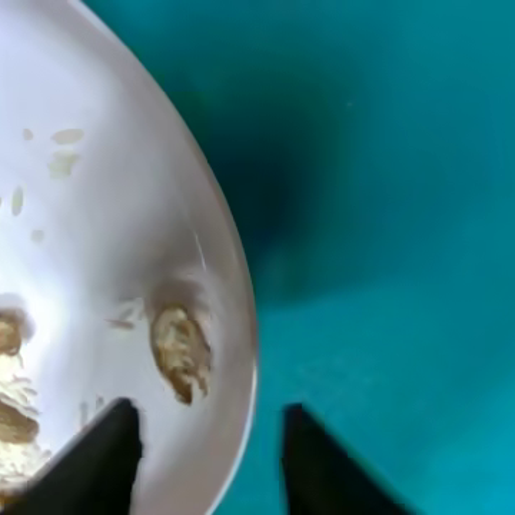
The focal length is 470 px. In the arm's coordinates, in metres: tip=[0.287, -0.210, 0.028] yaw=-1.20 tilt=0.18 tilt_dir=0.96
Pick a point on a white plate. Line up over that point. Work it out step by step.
White plate: pixel (132, 219)
Spot straight below the gripper: (213, 387)
Offset right in the image: about -0.020 m
Offset up in the image: about 0.038 m
Image right, in the arm's axes = (cos(yaw), sin(yaw)) = (cos(-1.20), sin(-1.20)) = (0.362, -0.932)
Image up, in the arm's axes = (-sin(yaw), cos(yaw)) = (0.932, 0.362)
Move = offset right * image right + offset up * image up = -0.020 * (0.362, -0.932) + 0.038 * (0.932, 0.362) = (0.028, 0.032) m
Target = tip + move = (0.287, -0.210) + (0.028, 0.032) = (0.315, -0.178) m
Length of the move = sqrt(0.028^2 + 0.032^2) = 0.043 m
Lined up to begin with (within 0.02 m)? 0.043 >= 0.02, so no
